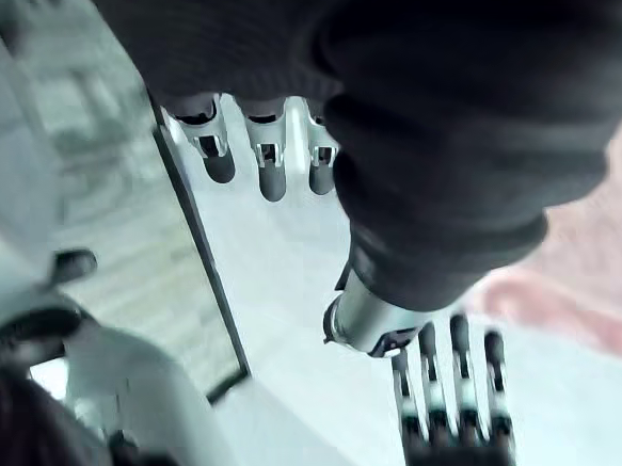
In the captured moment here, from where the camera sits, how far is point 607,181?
256 millimetres

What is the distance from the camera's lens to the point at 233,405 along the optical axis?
999 mm

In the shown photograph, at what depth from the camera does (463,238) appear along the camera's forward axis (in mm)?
71

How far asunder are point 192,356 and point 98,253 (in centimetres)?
39.7

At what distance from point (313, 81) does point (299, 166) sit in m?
0.44

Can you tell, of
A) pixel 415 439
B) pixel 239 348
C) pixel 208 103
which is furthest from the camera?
pixel 239 348

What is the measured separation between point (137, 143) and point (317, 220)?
16.76 inches

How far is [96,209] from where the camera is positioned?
2.111 ft

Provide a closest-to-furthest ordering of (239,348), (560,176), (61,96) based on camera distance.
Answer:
1. (560,176)
2. (61,96)
3. (239,348)

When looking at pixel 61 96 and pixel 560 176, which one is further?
pixel 61 96

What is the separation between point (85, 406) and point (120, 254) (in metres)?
0.54

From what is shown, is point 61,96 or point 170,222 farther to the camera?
point 170,222

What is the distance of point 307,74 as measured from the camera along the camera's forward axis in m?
0.07

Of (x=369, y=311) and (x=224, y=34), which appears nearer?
(x=224, y=34)

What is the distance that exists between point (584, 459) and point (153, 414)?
492mm

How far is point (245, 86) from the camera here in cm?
8.4

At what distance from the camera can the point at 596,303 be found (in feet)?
0.99

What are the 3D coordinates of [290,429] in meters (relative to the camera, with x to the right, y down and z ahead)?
(-0.057, 0.557, 0.912)

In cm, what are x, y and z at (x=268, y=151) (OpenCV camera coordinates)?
(-2.2, -4.1, 16.6)

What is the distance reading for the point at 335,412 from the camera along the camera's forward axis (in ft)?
2.66

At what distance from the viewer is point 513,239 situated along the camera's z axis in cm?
7.6

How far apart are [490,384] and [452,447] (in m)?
0.05

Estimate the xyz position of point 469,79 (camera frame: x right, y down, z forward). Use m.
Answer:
(0.024, -0.023, 0.048)
